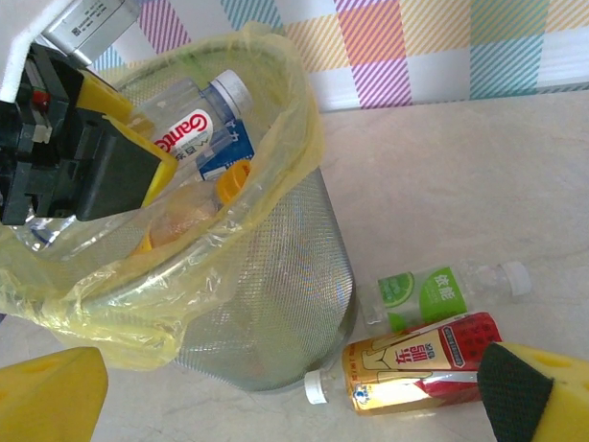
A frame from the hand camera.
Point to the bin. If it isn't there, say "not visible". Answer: (271, 279)
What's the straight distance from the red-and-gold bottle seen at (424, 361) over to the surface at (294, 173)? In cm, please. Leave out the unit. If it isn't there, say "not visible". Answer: 21.1
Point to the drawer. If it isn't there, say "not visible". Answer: not visible
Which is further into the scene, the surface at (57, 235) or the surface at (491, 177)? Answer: surface at (491, 177)
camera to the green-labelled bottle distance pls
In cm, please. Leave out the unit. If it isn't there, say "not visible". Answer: 36.1
